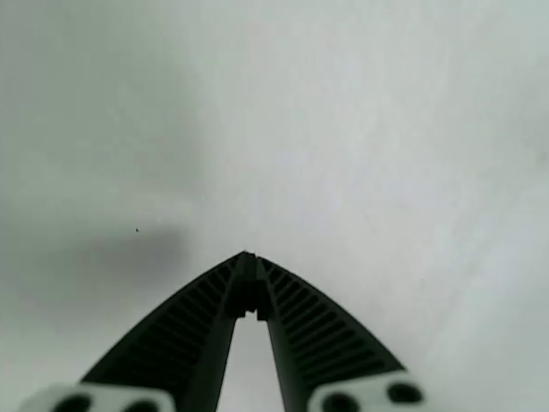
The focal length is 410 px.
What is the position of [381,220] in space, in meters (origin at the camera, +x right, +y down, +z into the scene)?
(0.041, 0.005, 0.156)

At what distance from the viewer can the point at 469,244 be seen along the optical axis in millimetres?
165

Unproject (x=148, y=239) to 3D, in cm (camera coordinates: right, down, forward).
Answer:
(-4.8, 1.3, 15.4)

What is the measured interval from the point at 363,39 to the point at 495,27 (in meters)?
0.040

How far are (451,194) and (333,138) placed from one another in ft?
0.169

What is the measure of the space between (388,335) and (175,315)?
120 millimetres

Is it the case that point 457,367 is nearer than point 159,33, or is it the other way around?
point 159,33

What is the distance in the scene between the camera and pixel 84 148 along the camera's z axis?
13.3cm

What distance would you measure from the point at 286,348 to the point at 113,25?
0.099 metres

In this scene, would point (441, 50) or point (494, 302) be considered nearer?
point (441, 50)

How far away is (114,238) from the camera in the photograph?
152 mm

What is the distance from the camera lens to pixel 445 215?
0.158m

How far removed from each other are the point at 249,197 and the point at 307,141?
29 mm

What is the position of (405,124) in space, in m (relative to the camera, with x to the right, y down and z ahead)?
(0.044, -0.027, 0.138)

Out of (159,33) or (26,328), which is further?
(26,328)

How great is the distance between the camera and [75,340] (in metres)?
0.177

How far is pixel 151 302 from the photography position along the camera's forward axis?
0.553ft

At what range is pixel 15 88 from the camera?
0.122 m

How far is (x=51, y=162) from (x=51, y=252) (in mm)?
39

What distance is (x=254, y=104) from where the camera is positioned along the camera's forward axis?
0.426 ft

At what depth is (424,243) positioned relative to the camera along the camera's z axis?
163 mm
